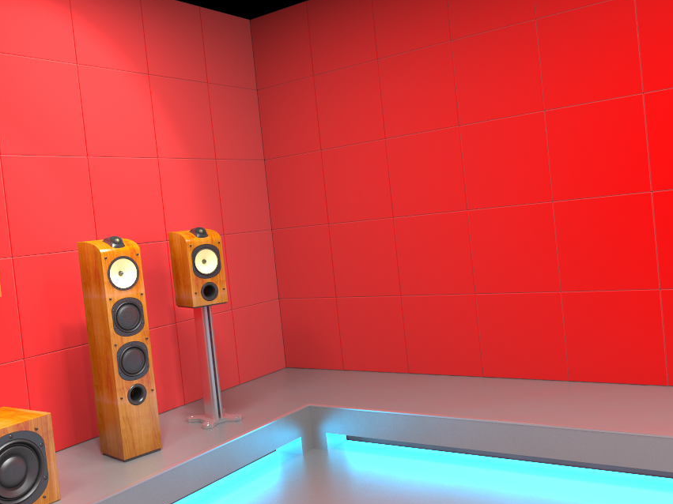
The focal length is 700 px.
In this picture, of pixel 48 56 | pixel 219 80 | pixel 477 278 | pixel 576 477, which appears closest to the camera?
pixel 576 477

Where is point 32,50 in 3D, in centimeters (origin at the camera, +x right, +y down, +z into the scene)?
(-155, -102, 351)

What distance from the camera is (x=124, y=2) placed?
4.02 m

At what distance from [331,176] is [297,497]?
85.4 inches

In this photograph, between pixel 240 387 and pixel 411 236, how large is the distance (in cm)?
148

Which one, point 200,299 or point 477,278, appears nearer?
point 200,299

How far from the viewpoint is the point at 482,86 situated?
4044 millimetres

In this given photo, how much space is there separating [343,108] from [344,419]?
2.00m

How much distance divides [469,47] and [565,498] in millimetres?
2479

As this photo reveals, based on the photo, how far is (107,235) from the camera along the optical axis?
3836 mm

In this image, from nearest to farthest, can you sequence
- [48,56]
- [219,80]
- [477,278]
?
1. [48,56]
2. [477,278]
3. [219,80]

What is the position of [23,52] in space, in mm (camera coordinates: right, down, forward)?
(-1574, -1004, 3471)

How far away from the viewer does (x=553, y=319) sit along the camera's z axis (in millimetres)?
3948

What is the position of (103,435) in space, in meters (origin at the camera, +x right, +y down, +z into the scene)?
(-1.12, 0.89, 3.35)

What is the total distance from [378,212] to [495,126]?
0.92m

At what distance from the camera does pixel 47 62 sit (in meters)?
3.59

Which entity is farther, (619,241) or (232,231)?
(232,231)

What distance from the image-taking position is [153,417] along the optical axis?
334 centimetres

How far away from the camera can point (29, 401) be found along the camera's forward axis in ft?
11.1

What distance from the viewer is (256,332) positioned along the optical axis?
189 inches

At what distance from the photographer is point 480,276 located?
13.7 ft

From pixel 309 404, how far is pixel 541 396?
1250mm

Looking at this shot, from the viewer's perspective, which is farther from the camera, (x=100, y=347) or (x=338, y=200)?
(x=338, y=200)
